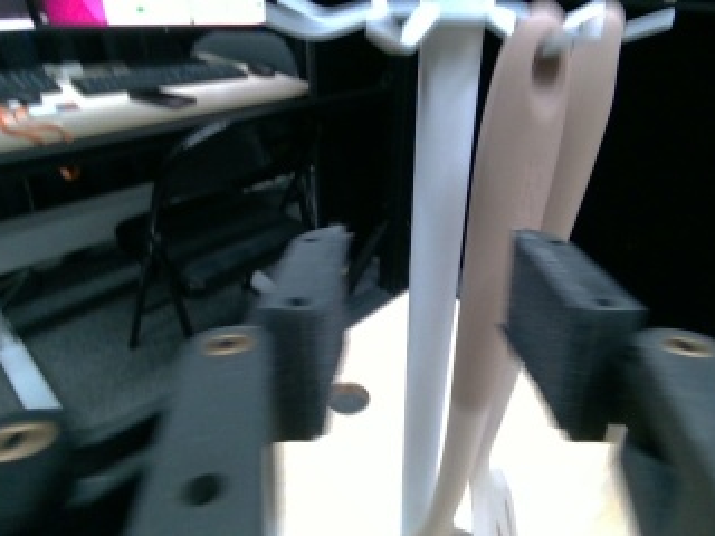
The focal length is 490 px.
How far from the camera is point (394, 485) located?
46.4cm

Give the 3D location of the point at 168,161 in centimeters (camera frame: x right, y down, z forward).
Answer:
(-36.0, -20.4, 96.0)

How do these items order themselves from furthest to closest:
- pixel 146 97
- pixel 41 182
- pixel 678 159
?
pixel 41 182
pixel 146 97
pixel 678 159

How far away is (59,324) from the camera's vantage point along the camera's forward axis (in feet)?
5.473

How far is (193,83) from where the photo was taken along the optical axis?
1.390 metres

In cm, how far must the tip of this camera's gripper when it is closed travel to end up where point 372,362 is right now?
51.3

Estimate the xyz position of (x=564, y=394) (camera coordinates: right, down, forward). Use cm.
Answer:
(3.5, 2.2, 8.0)

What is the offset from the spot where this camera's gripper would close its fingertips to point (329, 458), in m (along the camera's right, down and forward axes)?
(-0.046, 0.190, 0.381)

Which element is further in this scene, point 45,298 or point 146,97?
point 45,298

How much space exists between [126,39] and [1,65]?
0.344 m

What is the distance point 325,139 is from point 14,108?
0.720m

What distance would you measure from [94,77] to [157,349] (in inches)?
31.81

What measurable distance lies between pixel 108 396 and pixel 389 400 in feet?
3.745

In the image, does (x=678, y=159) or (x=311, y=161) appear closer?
(x=678, y=159)

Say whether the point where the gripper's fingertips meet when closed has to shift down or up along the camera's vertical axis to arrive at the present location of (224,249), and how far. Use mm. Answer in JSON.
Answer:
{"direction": "up", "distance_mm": 49}

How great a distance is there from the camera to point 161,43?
167.7 cm

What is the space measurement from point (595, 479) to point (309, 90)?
45.60 inches

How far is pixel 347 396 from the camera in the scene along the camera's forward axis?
1.845 feet

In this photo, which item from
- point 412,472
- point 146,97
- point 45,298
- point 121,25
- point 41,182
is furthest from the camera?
point 45,298

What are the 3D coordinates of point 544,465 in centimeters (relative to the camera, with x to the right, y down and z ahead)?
(19.0, 20.2, 47.9)

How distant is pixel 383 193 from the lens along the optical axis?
5.441 feet

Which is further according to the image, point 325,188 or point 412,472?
point 325,188

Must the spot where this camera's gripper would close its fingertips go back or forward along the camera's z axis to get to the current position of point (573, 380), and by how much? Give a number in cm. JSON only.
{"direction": "back", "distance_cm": 3.2}

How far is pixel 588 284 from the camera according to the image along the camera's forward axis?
8.1 cm

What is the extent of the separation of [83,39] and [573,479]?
5.549ft

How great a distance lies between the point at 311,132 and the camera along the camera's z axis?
1.253 meters

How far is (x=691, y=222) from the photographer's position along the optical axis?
3.491 ft
